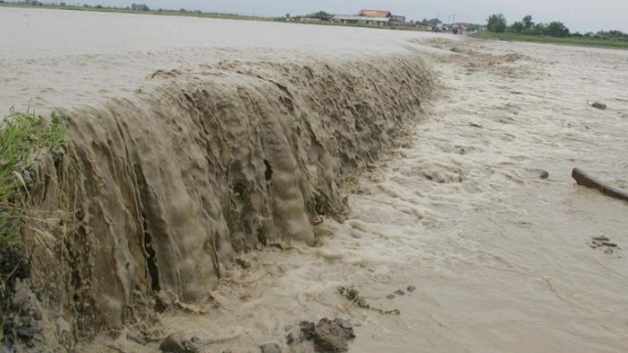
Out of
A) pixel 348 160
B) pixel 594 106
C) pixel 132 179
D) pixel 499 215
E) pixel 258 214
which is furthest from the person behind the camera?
pixel 594 106

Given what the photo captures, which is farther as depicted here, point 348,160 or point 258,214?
point 348,160

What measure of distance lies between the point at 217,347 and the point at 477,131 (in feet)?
29.7

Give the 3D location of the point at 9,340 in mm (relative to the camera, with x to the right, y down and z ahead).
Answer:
(-1419, 765, 2565)

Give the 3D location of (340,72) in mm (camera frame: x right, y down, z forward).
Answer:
(463, -1782, 9349)

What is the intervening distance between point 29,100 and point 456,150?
7202 mm

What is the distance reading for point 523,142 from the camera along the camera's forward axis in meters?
11.0

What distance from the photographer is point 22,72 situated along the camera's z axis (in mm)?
6723

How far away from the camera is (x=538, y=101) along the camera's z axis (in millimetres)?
16434

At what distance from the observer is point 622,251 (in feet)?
19.1

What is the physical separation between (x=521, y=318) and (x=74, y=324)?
332 cm

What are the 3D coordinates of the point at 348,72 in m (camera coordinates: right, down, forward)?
(0.62, -1.85, 9.70)

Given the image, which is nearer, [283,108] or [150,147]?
[150,147]

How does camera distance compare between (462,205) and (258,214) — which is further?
(462,205)

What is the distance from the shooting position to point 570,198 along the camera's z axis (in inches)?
298

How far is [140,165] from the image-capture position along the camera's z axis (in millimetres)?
4211

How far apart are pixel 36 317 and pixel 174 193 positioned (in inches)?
69.0

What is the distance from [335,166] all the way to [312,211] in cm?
115

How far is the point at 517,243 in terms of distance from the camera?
5.91 m

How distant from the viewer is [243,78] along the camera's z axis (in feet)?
21.1

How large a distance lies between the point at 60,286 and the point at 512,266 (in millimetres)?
4043

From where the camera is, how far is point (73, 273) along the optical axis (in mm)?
3464

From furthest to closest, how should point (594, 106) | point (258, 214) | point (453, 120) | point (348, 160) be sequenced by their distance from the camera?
point (594, 106), point (453, 120), point (348, 160), point (258, 214)
